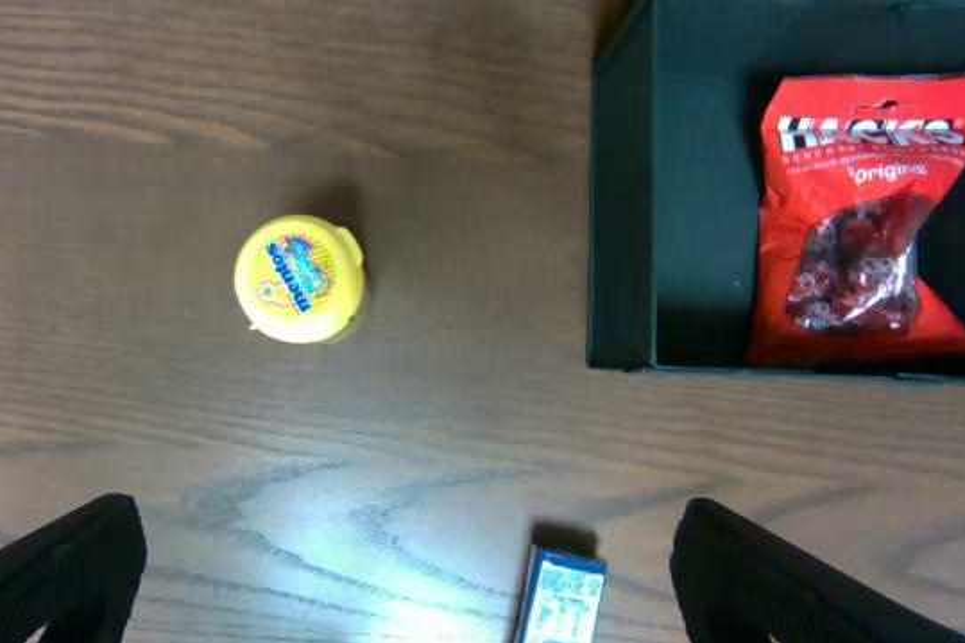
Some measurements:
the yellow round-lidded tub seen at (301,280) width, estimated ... 5.6cm
